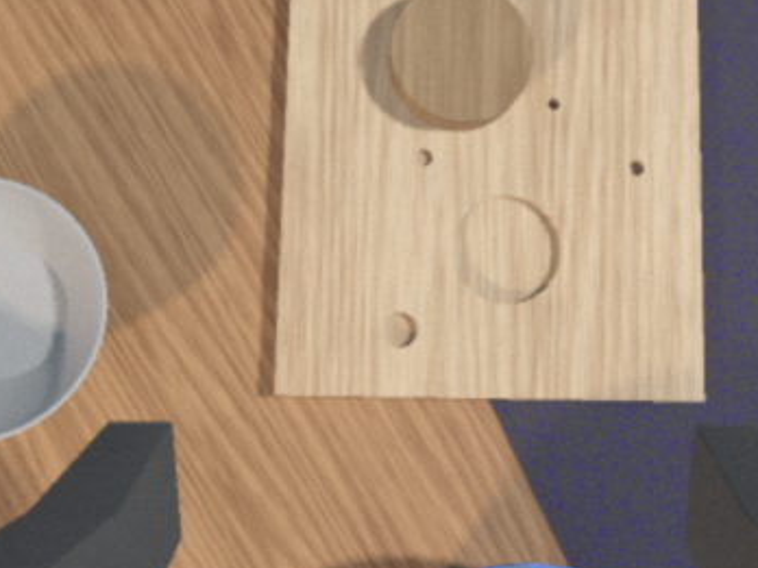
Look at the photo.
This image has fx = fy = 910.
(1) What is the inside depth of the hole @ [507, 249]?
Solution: Approx. 0.2 inches.
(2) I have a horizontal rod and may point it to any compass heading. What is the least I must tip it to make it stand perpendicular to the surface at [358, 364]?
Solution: Approx. 90°.
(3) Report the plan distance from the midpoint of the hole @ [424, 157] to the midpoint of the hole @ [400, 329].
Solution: Approx. 2.6 inches.
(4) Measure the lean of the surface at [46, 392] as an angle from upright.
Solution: Approx. 32°.
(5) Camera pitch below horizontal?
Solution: Approx. 84°.
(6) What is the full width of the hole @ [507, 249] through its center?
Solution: Approx. 1.6 inches.
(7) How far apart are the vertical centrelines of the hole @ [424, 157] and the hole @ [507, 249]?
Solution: Approx. 1.9 inches.
